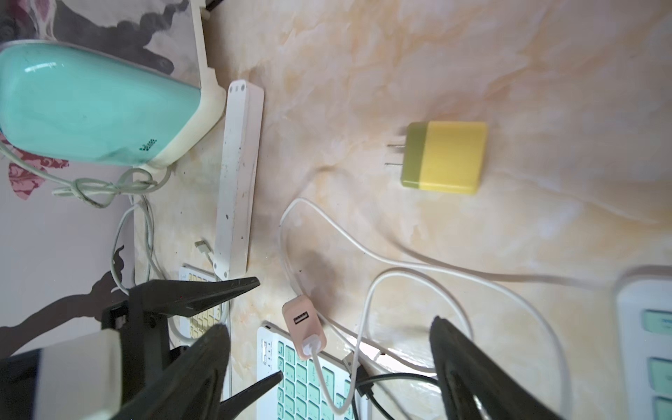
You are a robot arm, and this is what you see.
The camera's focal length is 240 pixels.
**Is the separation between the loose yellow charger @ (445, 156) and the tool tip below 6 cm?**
nope

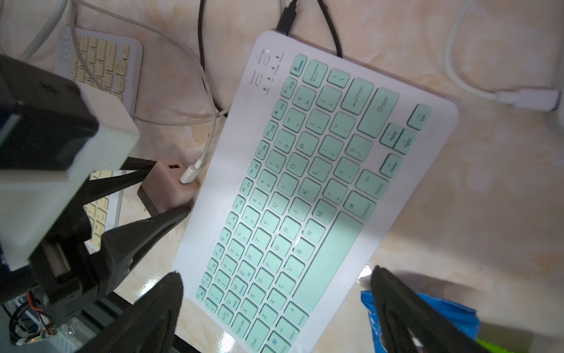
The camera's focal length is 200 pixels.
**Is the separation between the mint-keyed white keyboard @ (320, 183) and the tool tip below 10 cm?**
yep

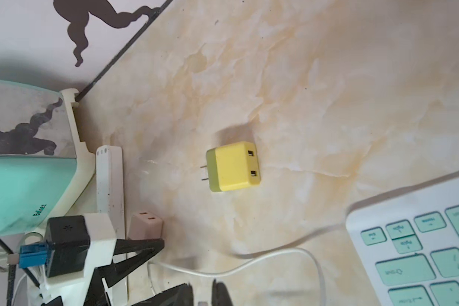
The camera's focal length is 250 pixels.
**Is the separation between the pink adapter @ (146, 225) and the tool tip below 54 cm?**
yep

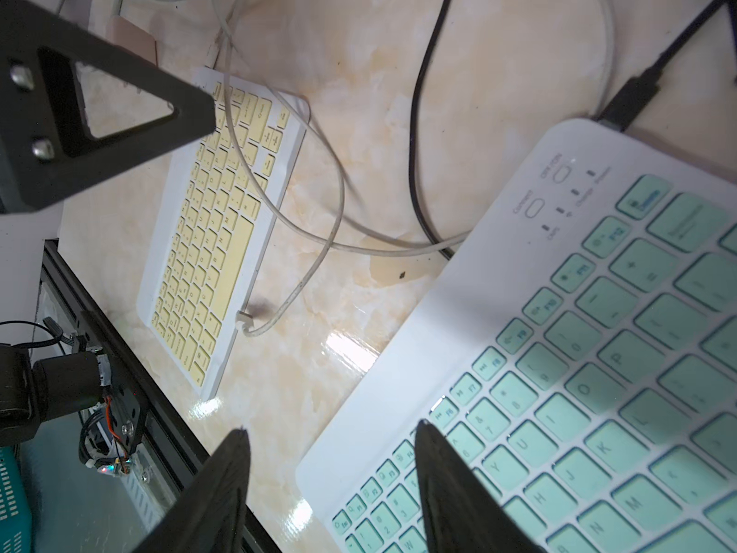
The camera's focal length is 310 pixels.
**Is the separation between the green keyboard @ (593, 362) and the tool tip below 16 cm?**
yep

